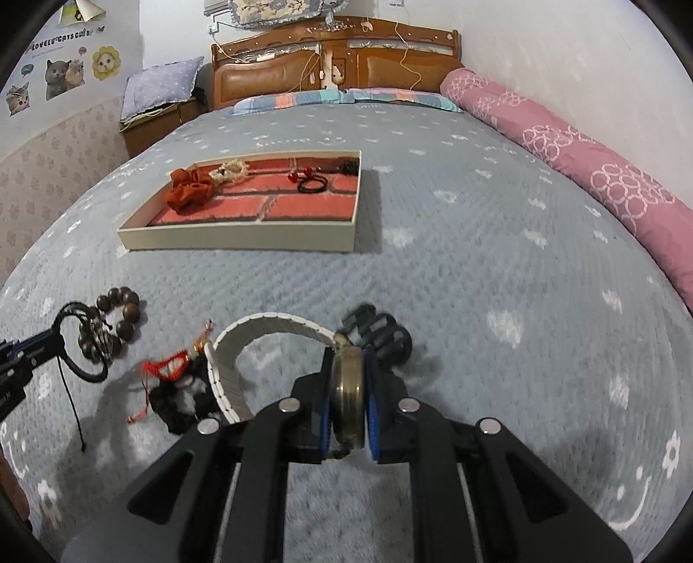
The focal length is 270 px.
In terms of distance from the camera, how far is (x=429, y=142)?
0.590m

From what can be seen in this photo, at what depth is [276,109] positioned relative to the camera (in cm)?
112.7

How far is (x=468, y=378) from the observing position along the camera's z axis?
6.56 inches

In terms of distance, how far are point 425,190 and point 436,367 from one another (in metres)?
0.284

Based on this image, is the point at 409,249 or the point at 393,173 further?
the point at 393,173

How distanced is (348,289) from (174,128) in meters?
1.899

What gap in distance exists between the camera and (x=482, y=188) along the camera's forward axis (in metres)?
0.387

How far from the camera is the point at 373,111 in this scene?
38.82 inches

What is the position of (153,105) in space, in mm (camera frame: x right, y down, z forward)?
(-1338, -1232, 1144)

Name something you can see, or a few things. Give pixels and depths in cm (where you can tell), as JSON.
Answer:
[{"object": "pink bolster", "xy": [607, 173]}, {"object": "wooden headboard", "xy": [338, 56], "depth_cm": 129.5}, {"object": "watch", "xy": [347, 386], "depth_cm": 8.3}, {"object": "nightstand", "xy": [152, 126], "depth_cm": 124.1}]

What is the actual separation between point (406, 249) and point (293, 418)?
0.749ft

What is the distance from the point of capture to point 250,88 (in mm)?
1359

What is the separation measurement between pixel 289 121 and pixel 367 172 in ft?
2.012

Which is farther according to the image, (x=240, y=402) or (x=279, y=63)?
(x=279, y=63)

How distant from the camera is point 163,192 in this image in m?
0.353

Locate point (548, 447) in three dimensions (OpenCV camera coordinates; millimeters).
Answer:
(135, 110, 115)

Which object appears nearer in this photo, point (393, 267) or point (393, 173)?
point (393, 267)

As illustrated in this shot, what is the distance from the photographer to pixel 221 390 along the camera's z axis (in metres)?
0.095
